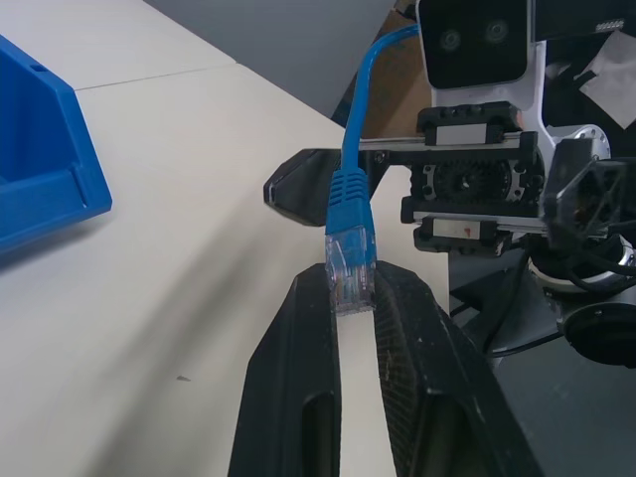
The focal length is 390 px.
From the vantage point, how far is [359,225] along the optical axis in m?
0.098

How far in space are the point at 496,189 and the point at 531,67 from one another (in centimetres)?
5.0

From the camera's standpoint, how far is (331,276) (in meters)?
0.094

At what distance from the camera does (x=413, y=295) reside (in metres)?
0.077

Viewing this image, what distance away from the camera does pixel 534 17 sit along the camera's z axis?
0.147 m

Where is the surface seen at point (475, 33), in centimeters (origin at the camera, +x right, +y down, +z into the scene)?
(6.1, -8.1, 15.1)

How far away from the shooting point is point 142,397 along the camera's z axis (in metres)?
0.180

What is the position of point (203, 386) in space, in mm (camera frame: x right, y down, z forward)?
(-58, 75, 199)

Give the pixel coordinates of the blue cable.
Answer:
(349, 194)

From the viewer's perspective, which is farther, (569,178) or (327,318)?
(569,178)

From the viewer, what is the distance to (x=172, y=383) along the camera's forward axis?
0.192 metres

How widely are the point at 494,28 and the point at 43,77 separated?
20.4 centimetres

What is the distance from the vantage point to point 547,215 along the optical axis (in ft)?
0.414

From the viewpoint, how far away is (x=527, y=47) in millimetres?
149

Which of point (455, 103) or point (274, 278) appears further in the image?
point (274, 278)

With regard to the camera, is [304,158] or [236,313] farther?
[236,313]

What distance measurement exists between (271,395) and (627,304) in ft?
1.043

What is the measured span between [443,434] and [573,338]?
311 millimetres
